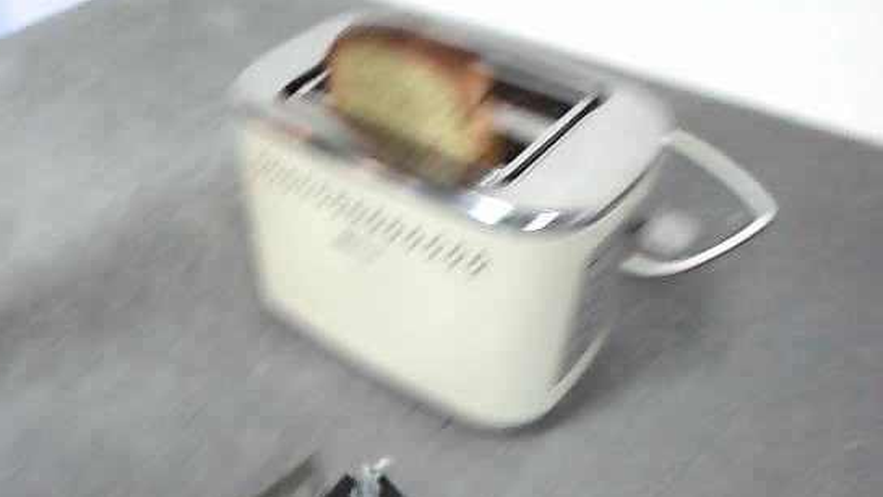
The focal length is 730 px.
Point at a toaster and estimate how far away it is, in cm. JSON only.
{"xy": [463, 289], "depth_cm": 40.2}
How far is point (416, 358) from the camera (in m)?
0.465
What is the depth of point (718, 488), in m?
0.459
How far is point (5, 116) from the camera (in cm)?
77.4
